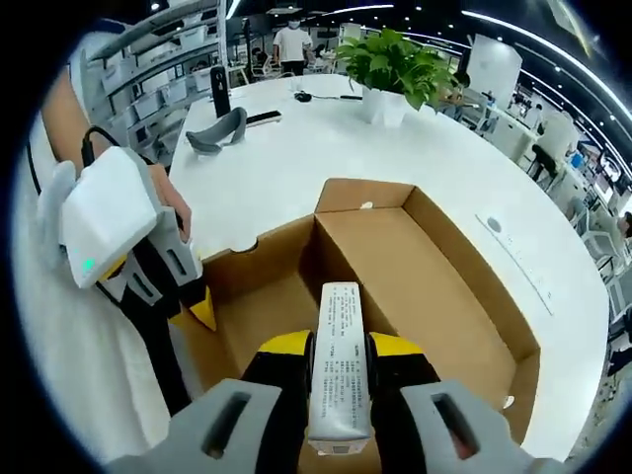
Length of the straight line joining point (438, 255) and point (205, 384)? (Unit: cm) Return JSON. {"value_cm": 28.3}
What's the distance to point (205, 384) from the camera position? (Unit: cm) Return JSON. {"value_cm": 11.4}
Out of point (334, 126) and point (407, 226), which is closer in? Return JSON. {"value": "point (407, 226)"}
What's the depth of point (438, 255) in this frame? (Unit: cm) Return JSON. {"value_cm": 23.7}
